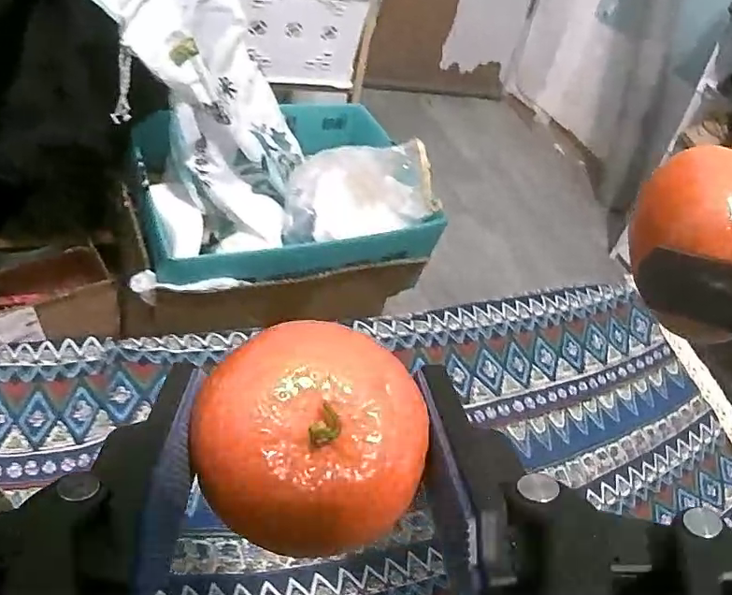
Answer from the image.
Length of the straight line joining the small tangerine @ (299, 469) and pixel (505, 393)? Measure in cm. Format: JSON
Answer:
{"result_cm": 45.6}
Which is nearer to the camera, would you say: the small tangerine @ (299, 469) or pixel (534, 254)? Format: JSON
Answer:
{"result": "small tangerine @ (299, 469)"}
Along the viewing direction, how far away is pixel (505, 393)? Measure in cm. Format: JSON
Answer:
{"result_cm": 51.8}
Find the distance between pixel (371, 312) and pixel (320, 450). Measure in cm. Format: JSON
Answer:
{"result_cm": 66.7}
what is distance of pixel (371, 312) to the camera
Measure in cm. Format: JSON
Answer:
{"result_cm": 75.7}
